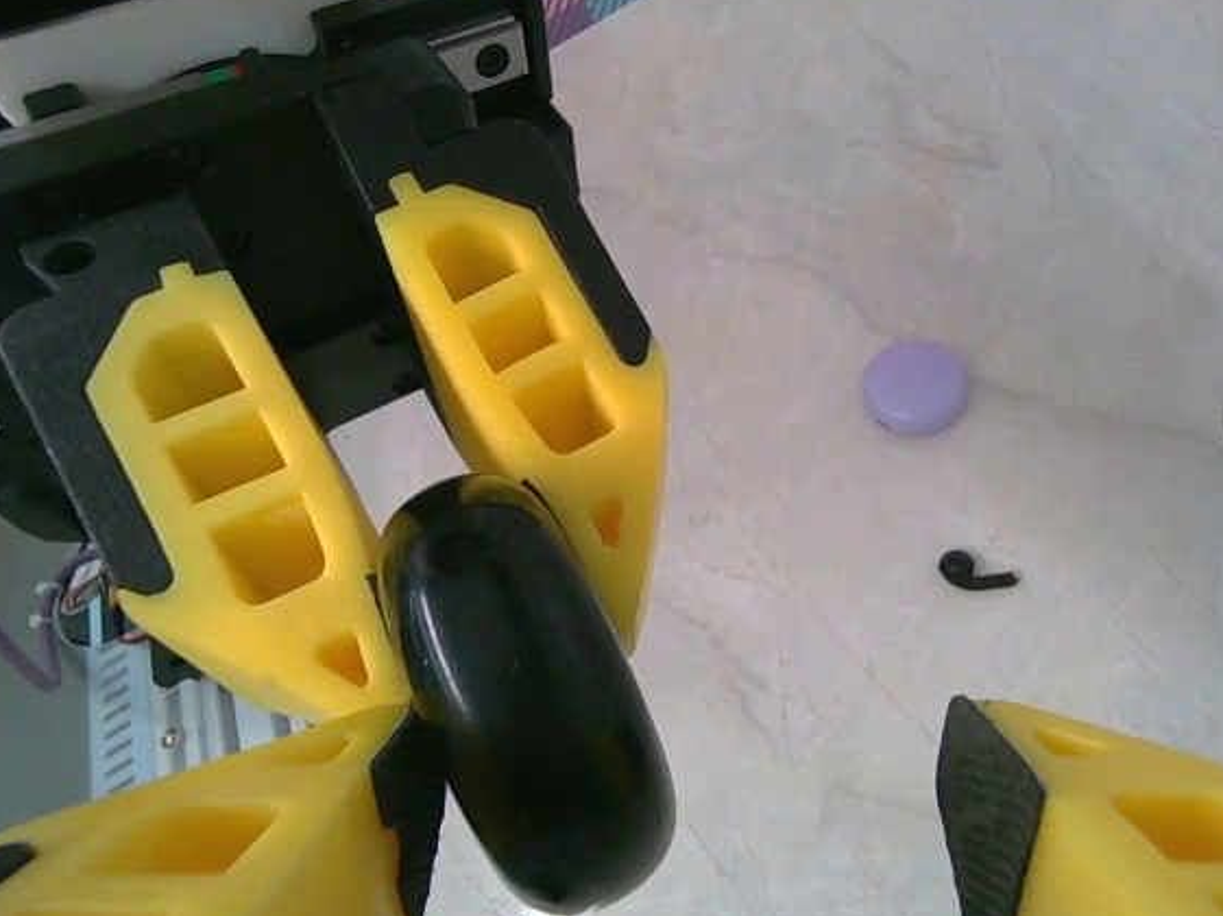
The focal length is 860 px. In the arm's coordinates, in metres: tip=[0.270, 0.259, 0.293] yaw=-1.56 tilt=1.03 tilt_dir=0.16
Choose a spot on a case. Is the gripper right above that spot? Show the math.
Case: pixel (526, 709)
Going straight down, the gripper lands at: (692, 749)
Error right in the picture ≈ -0.010 m
Error up in the picture ≈ 0.000 m
Picture right, in the arm's axes = (cos(yaw), sin(yaw)) = (cos(-1.56), sin(-1.56)) = (0.011, -1.000)
Picture up, in the arm's axes = (-sin(yaw), cos(yaw)) = (1.000, 0.011)
Move = error right · picture right + error up · picture up = -0.010 · (0.011, -1.000) + 0.000 · (1.000, 0.011) = (0.000, 0.010) m
Goal = tip + move = (0.270, 0.259) + (0.000, 0.010) = (0.270, 0.269) m
Distance to move = √(0.000² + 0.010²) = 0.010 m
Lined up (within 0.02 m)? 0.010 < 0.02, so yes
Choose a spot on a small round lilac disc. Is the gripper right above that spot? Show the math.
Small round lilac disc: pixel (918, 387)
Going straight down, the gripper lands at: (692, 749)
Error right in the picture ≈ 0.049 m
Error up in the picture ≈ 0.209 m
Picture right, in the arm's axes = (cos(yaw), sin(yaw)) = (cos(-1.56), sin(-1.56)) = (0.011, -1.000)
Picture up, in the arm's axes = (-sin(yaw), cos(yaw)) = (1.000, 0.011)
Move = error right · picture right + error up · picture up = 0.049 · (0.011, -1.000) + 0.209 · (1.000, 0.011) = (0.210, -0.047) m
Goal = tip + move = (0.270, 0.259) + (0.210, -0.047) = (0.480, 0.212) m
Distance to move = √(0.210² + (-0.047)²) = 0.215 m
Lined up (within 0.02 m)? 0.215 ≥ 0.02, so no
